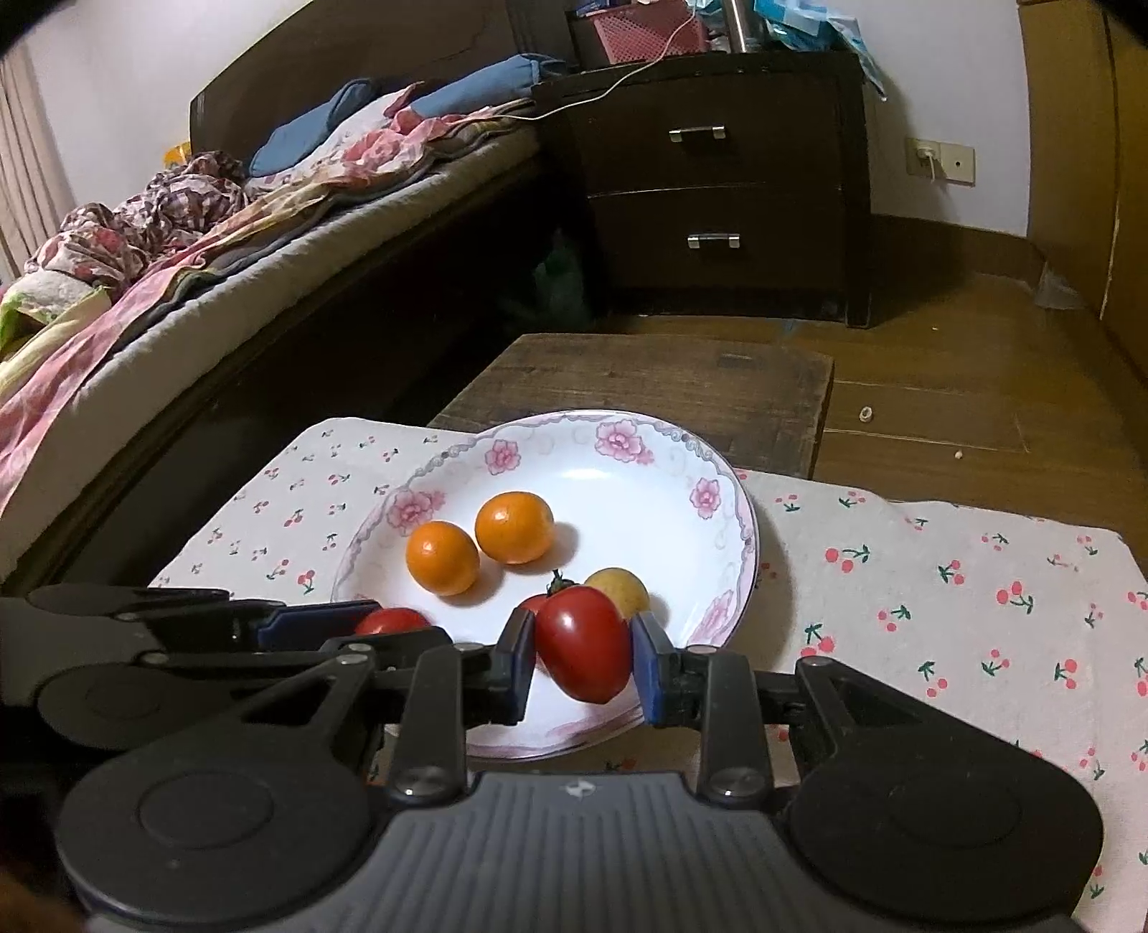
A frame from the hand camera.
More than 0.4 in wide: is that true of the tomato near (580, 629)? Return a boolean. true
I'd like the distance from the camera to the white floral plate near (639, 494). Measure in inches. 10.1
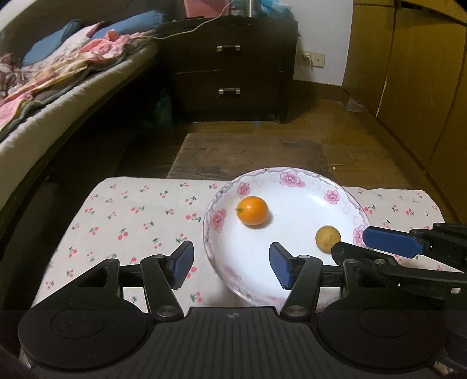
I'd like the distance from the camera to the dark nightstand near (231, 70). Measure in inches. 31.5
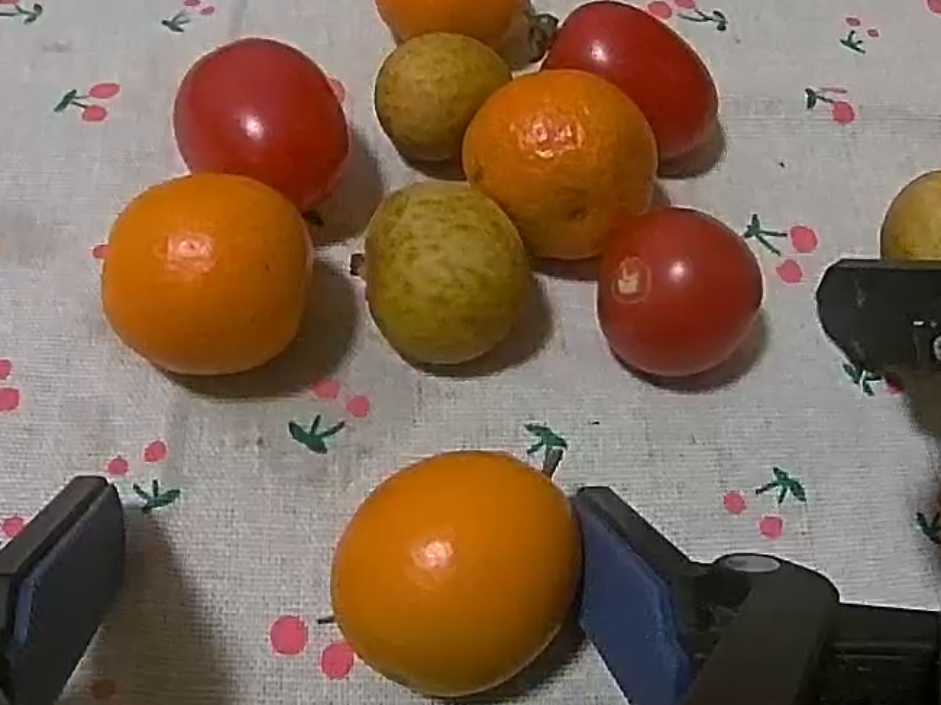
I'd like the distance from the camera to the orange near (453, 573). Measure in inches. 5.3
